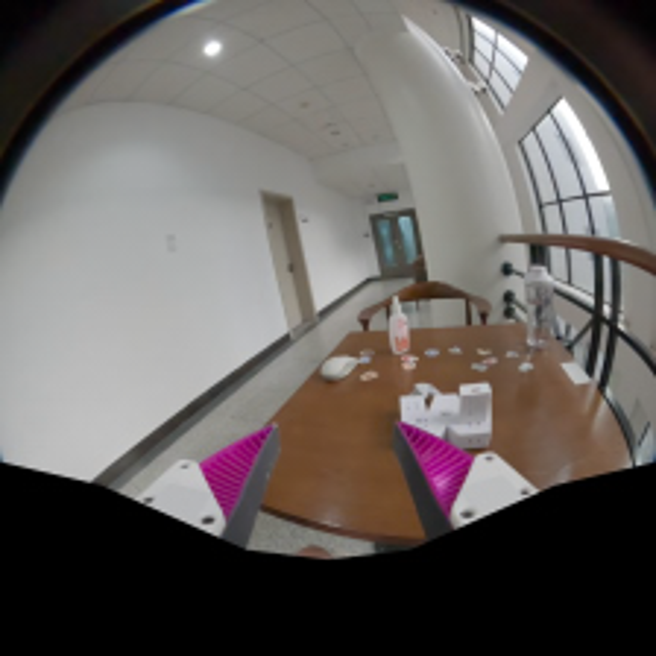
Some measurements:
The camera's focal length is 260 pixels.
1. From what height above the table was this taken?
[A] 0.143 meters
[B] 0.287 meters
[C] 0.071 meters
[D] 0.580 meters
B
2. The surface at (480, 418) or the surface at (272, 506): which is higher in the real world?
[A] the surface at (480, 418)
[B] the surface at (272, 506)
A
